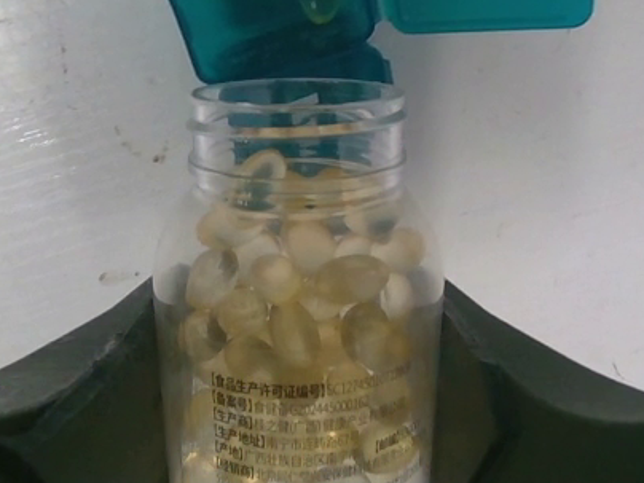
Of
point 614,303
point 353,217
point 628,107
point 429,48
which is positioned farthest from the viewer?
point 614,303

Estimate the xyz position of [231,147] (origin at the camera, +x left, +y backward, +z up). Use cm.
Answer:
(1.4, -9.7, 1.5)

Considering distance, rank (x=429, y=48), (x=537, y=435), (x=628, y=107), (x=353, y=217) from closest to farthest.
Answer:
1. (x=537, y=435)
2. (x=353, y=217)
3. (x=429, y=48)
4. (x=628, y=107)

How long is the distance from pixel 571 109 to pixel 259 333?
0.121 metres

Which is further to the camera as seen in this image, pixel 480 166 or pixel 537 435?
pixel 480 166

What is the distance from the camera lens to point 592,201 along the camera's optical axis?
7.63 inches

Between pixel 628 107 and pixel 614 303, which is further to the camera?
pixel 614 303

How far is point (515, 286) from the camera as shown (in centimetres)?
21.1

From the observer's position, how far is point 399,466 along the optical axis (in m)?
0.105

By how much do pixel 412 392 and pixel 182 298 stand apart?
41mm

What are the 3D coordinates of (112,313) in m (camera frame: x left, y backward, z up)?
(0.037, -0.108, -0.012)

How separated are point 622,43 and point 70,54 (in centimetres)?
14.0

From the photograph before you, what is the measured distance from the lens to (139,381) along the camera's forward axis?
10.0cm

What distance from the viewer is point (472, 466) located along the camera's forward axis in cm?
9.2

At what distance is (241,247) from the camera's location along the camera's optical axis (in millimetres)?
98

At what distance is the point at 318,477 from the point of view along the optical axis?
0.325 ft

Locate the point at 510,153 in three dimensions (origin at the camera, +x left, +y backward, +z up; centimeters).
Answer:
(-5.4, -17.7, 2.5)

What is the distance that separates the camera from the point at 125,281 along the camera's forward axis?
0.593 feet

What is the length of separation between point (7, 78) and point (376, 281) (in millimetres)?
101

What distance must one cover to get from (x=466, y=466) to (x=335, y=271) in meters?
0.035

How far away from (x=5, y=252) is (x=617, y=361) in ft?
0.725

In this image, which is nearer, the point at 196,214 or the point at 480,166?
the point at 196,214

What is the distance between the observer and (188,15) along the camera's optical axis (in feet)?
0.393
